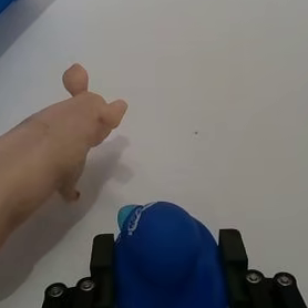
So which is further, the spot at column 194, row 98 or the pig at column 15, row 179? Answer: The spot at column 194, row 98
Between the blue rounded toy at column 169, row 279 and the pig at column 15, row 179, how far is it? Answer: 6.1 centimetres
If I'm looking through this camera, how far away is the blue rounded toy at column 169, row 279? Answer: 14.8 centimetres
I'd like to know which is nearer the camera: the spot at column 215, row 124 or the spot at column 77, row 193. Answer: The spot at column 77, row 193
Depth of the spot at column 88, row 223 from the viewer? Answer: 19.0 centimetres
